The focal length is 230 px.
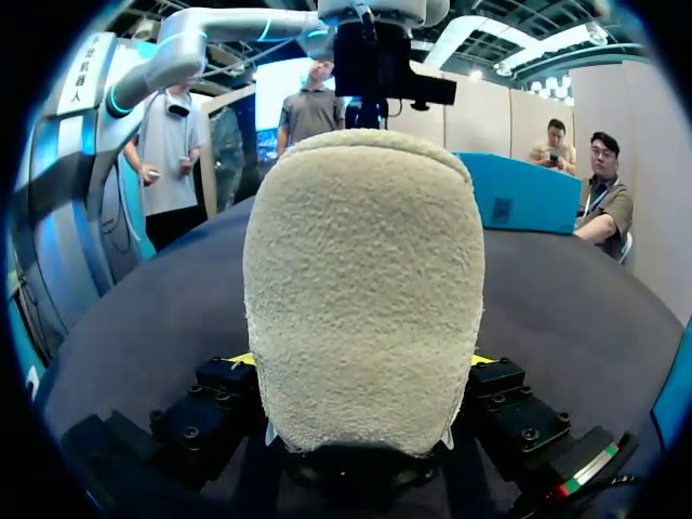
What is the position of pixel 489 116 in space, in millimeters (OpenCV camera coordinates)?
(1318, -1546, 1703)

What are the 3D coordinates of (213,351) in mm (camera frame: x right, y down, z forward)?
(-112, 65, 137)

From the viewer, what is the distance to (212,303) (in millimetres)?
192

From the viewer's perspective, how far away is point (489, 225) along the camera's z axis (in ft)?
1.236

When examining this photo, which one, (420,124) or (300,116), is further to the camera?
(420,124)

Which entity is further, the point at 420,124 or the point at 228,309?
the point at 420,124

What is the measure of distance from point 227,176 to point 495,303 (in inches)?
105.02

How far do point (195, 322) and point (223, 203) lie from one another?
256.5 centimetres

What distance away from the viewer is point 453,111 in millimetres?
1728

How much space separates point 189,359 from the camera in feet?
0.413

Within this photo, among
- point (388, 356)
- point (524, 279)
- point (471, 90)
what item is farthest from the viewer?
point (471, 90)

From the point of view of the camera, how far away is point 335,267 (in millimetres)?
53

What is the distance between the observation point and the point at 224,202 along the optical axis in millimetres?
2162

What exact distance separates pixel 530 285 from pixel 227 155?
2.714m

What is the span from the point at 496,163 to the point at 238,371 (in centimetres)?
44.1

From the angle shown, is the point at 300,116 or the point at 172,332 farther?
the point at 300,116

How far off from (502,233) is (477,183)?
108 mm

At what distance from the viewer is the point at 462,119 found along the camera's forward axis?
5.761 ft

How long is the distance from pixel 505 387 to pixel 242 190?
2535 millimetres

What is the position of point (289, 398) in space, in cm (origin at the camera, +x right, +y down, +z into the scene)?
(-2.1, 3.8, 5.5)

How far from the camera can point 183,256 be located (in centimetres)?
29.8

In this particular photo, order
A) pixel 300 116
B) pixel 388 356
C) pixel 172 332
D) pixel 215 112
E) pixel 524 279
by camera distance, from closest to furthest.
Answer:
1. pixel 388 356
2. pixel 172 332
3. pixel 524 279
4. pixel 300 116
5. pixel 215 112

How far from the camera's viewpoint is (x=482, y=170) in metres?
0.357
